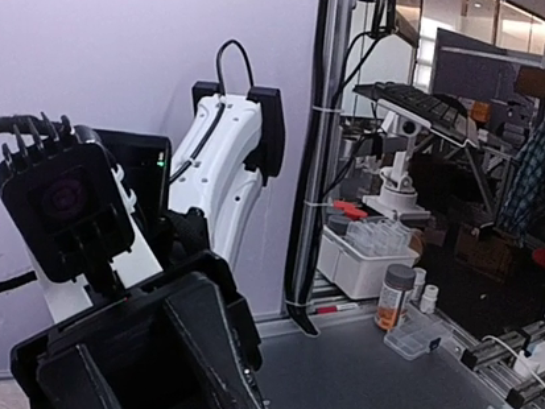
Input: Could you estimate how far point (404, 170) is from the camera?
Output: 1.31 meters.
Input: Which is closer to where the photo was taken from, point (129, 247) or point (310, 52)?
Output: Point (129, 247).
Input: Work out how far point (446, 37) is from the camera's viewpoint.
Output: 3.89 meters.
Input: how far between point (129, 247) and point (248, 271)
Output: 0.59 meters.
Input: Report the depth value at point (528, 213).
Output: 2.75 meters.
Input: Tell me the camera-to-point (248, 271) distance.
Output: 0.74 meters.
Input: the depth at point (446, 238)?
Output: 3.39 meters.
